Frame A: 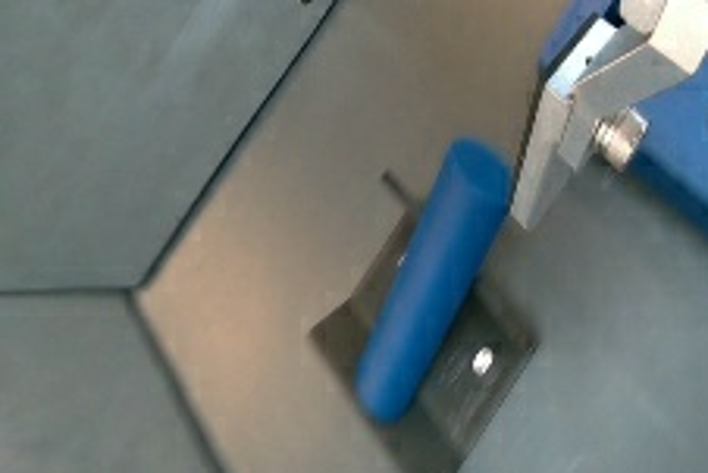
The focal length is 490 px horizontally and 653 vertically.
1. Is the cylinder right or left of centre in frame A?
Right.
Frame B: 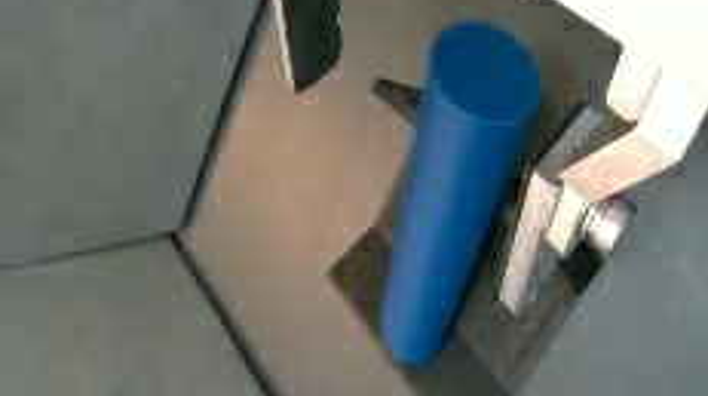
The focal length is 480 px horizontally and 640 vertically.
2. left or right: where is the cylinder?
Right.
